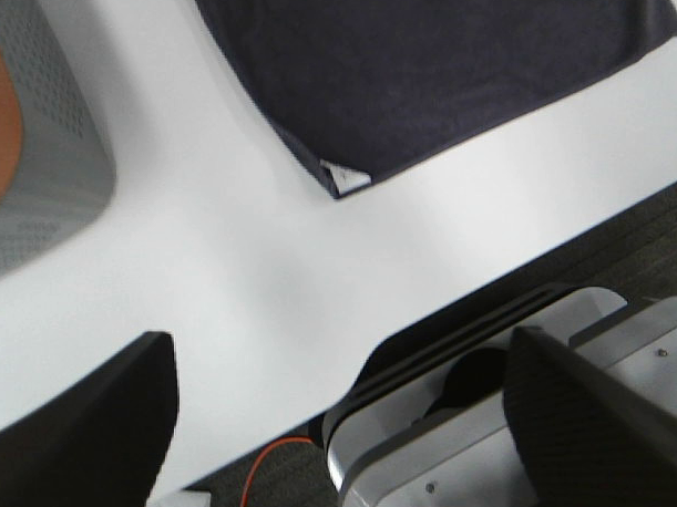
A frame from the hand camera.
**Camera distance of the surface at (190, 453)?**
Looks like 38.2 cm.

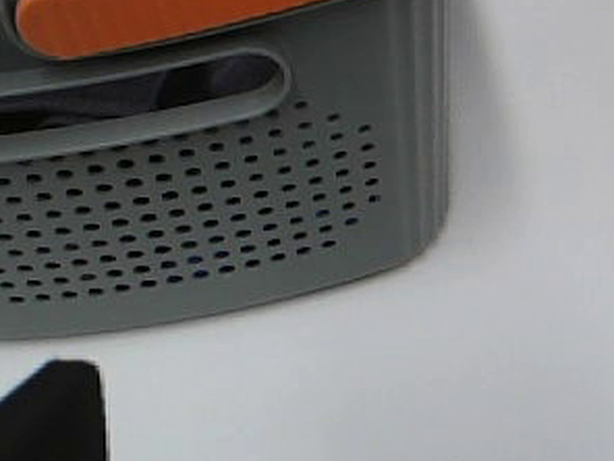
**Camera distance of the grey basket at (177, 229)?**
Looks like 38.0 cm.

